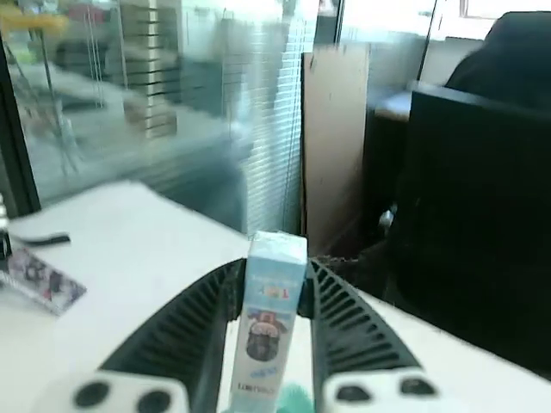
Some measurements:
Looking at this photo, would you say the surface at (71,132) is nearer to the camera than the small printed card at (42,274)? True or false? False
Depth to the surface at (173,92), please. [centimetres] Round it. 78
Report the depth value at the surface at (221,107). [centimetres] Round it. 89
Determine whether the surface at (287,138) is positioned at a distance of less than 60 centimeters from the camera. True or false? False
